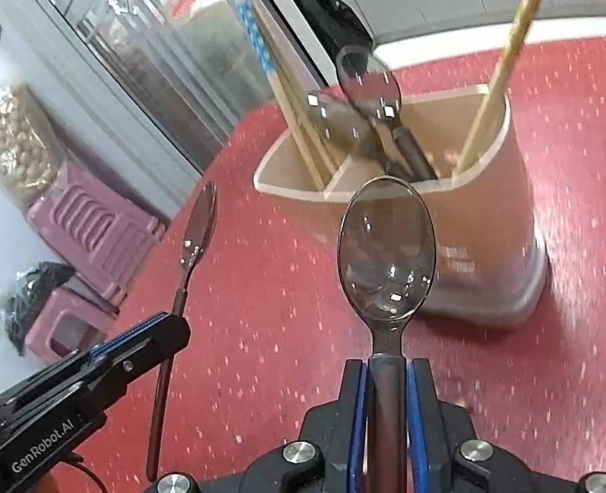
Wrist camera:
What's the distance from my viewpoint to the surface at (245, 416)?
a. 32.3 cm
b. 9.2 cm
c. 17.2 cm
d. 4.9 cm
a
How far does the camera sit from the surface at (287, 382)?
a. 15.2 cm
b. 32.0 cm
b
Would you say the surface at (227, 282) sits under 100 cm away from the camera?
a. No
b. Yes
b
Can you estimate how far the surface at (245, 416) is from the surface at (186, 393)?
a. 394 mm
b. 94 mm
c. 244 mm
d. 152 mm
b
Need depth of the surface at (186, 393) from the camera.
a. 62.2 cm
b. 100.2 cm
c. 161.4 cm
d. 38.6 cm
d
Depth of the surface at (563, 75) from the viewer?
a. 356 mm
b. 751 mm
a
